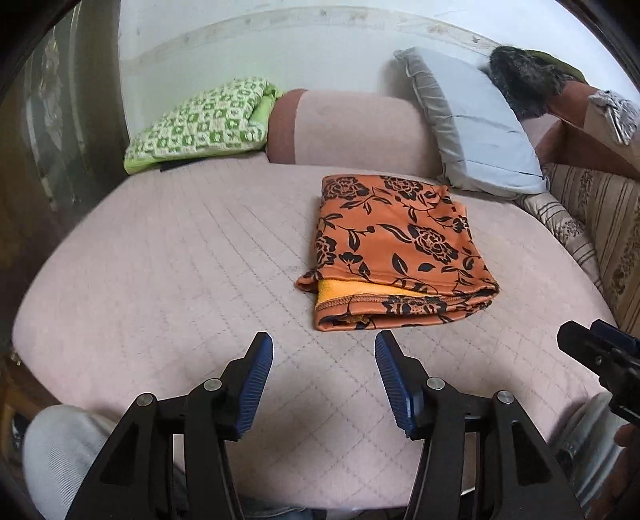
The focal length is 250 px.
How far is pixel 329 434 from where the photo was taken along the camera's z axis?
0.21 m

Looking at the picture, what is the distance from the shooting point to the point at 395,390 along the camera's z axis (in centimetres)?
8.5

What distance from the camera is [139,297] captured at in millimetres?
320

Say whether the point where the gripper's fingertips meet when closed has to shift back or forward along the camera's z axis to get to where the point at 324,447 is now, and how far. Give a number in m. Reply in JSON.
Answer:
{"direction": "forward", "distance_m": 0.072}

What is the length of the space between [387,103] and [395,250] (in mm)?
661

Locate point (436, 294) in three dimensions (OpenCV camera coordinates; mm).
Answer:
(149, 33, 296)

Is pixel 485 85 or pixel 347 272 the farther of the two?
pixel 485 85

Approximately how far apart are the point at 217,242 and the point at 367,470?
415 millimetres

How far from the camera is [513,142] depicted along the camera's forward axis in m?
0.57

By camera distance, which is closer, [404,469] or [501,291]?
[404,469]

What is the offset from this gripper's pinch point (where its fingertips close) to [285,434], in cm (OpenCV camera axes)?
(-3.5, 13.4, 8.0)

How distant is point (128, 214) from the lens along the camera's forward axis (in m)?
0.49

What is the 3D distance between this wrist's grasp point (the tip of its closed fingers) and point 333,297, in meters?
0.17

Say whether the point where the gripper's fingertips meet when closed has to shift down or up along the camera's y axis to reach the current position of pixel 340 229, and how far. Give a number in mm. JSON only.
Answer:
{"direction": "up", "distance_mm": 92}

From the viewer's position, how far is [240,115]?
660 millimetres

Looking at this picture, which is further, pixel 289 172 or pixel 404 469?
pixel 289 172

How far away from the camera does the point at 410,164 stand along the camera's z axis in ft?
2.42

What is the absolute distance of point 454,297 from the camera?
29.8cm

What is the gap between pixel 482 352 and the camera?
0.852ft

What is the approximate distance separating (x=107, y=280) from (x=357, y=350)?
451 mm

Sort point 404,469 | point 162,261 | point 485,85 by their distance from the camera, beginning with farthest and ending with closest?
1. point 485,85
2. point 162,261
3. point 404,469

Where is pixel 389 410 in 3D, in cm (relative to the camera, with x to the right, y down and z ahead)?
(7.4, 15.4, 23.0)

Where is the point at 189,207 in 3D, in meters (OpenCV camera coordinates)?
(-0.303, -0.142, 0.509)

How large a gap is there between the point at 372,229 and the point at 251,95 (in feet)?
2.38

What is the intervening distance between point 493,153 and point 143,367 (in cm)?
95.8

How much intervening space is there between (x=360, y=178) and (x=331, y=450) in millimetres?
442

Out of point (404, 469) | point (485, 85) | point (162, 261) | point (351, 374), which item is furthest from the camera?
point (485, 85)
